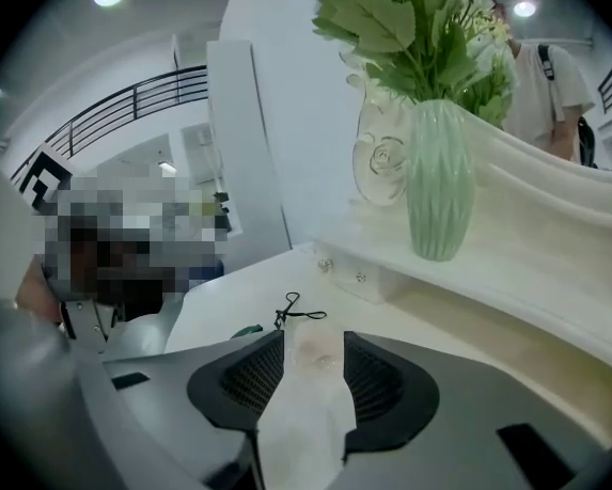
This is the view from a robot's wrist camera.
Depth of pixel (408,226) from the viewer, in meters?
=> Roughly 0.207 m from the viewpoint.
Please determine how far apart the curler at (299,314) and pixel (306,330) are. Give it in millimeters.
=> Just about 28 mm.
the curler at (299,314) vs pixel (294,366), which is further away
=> I think the curler at (299,314).
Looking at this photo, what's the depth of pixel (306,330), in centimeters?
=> Close to 18.6 cm.
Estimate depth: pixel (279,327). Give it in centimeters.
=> Approximately 19.7 cm.
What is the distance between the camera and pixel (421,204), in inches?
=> About 4.1 in from the camera.
